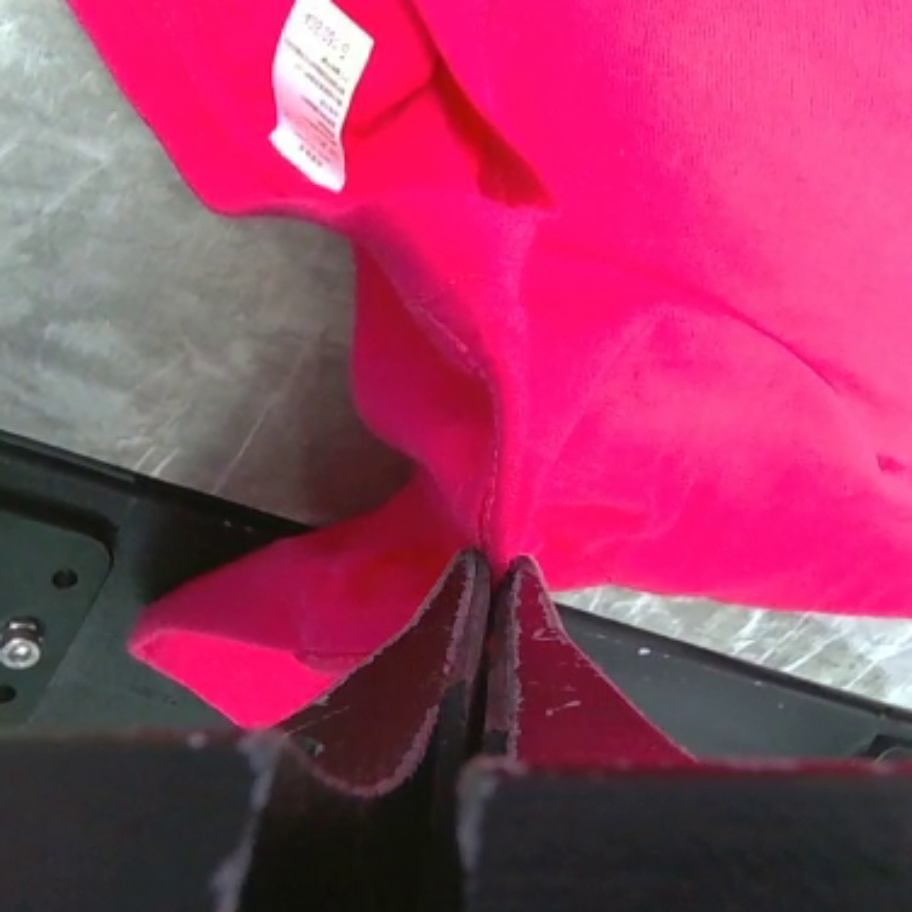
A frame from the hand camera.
Prompt: How wide is the neck label, for grasping purposes, in cm? No need to be exact.
Response: about 2 cm

Prompt: How long is the neck label physically, in cm? No need to be exact.
Response: about 4 cm

Prompt: Report the depth value at the neck label. Answer in cm. No need to be exact.
Response: about 22 cm

